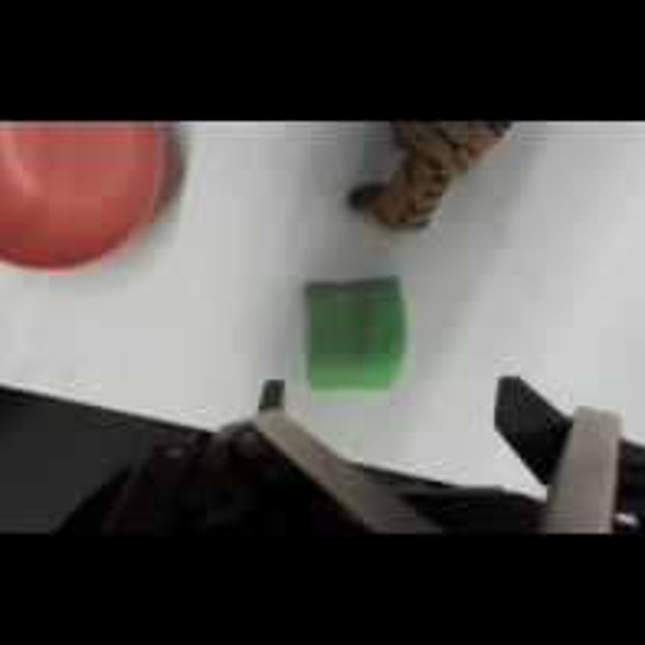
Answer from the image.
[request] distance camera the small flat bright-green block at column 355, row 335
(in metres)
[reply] around 0.31 m
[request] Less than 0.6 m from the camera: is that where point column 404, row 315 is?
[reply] yes
